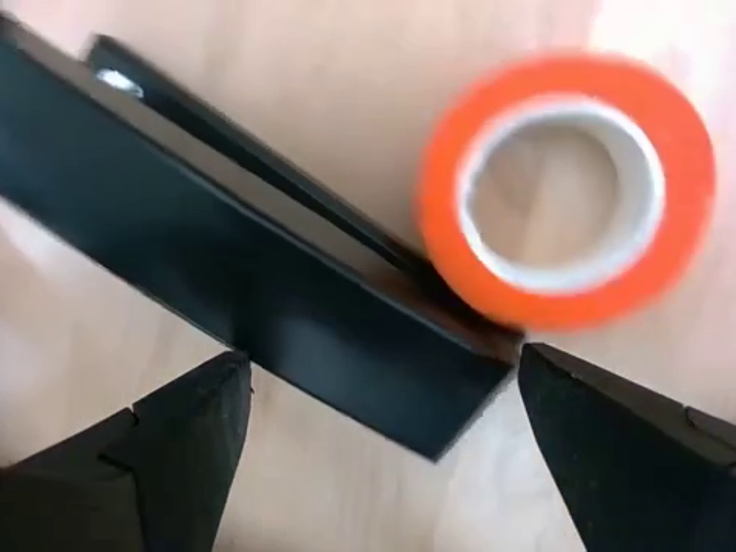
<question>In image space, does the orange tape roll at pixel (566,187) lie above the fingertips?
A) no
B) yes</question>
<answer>B</answer>
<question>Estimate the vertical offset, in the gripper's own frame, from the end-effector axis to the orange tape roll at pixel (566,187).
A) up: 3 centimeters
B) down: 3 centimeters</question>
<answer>A</answer>
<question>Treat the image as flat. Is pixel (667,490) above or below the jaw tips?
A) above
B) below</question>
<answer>B</answer>
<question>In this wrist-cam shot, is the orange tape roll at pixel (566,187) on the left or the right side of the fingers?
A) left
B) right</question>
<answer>B</answer>
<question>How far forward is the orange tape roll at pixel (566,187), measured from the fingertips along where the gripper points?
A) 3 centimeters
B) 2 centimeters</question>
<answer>A</answer>
